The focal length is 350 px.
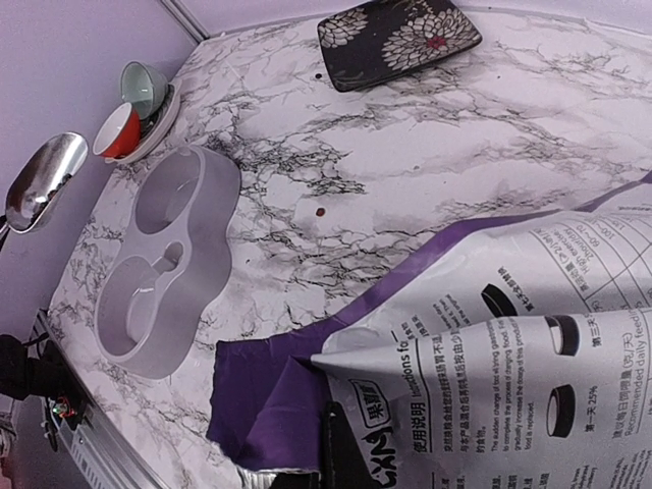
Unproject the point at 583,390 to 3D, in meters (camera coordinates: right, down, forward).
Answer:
(0.076, 0.043, 0.075)

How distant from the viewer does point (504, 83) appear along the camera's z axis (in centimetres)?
32.3

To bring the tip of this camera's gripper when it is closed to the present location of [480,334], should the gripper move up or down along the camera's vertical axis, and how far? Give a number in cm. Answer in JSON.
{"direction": "up", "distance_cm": 2.6}

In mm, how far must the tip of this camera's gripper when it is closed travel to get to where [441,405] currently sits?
37

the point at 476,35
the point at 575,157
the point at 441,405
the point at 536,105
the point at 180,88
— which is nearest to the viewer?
the point at 441,405

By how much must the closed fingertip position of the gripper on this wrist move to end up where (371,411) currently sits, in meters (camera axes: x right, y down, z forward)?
(0.016, 0.002, 0.008)

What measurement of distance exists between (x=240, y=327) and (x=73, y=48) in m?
0.65

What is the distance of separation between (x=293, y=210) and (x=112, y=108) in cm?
54.5

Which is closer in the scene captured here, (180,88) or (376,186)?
(376,186)

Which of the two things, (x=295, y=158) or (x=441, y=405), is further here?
(x=295, y=158)

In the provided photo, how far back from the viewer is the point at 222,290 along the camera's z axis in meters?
0.37

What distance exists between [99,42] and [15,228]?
0.53 m

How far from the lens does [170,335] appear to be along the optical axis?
1.133 ft

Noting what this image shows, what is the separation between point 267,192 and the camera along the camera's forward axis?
0.40 m

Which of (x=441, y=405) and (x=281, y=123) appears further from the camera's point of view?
(x=281, y=123)

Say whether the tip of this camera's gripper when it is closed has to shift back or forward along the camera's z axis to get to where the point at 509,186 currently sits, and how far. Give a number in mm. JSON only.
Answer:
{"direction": "forward", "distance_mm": 187}

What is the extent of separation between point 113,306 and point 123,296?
19mm

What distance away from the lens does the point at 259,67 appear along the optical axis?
1.736 feet

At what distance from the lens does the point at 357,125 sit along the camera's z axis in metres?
0.38

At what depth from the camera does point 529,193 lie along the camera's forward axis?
10.65 inches

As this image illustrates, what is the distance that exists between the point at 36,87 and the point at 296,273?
2.043 feet

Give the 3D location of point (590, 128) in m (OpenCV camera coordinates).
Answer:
(0.268, -0.111, 0.261)

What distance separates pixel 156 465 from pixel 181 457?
0.05 meters

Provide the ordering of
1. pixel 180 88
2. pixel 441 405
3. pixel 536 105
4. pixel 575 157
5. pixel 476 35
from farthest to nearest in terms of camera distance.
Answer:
pixel 180 88
pixel 476 35
pixel 536 105
pixel 575 157
pixel 441 405

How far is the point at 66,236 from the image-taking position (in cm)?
60.1

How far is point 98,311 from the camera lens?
1.266 ft

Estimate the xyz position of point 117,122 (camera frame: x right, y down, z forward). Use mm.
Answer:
(-380, -226, 568)
